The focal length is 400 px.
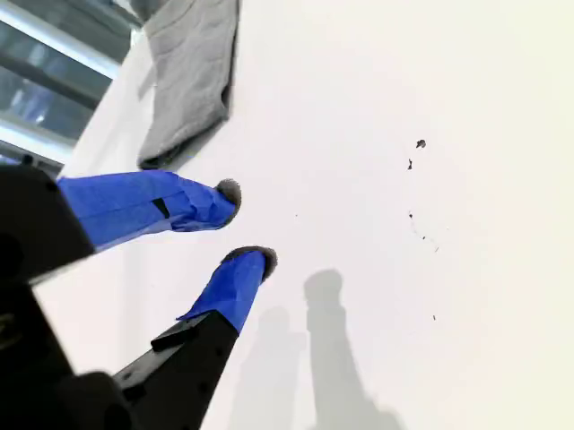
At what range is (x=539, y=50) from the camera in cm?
14.1

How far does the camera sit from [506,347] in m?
0.116

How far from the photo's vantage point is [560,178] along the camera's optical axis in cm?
12.1

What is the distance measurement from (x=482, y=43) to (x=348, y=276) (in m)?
0.106

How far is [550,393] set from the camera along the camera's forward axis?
0.344 ft

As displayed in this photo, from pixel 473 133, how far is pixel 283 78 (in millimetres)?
152

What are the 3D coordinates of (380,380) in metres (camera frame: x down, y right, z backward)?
(0.058, 0.031, -0.141)

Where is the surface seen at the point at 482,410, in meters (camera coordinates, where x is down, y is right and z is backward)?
(0.056, 0.054, -0.115)

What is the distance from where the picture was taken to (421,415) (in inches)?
5.00

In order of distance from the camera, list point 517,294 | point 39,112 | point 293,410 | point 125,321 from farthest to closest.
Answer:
1. point 39,112
2. point 125,321
3. point 293,410
4. point 517,294

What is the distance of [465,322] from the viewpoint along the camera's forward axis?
127mm

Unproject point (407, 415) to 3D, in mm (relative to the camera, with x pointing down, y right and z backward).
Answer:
(64, 37, -130)

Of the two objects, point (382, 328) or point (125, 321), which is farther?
point (125, 321)

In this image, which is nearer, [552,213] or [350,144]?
[552,213]

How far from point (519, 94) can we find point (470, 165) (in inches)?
1.13

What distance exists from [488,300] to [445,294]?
14 mm

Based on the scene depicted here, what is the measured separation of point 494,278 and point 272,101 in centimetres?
18.7

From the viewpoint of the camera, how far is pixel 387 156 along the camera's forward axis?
175 millimetres

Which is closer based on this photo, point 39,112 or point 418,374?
point 418,374

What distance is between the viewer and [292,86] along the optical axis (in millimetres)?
256

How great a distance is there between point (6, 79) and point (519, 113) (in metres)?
2.714

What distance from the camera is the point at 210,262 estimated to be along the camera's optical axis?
249 mm

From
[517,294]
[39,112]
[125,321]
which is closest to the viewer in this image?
[517,294]
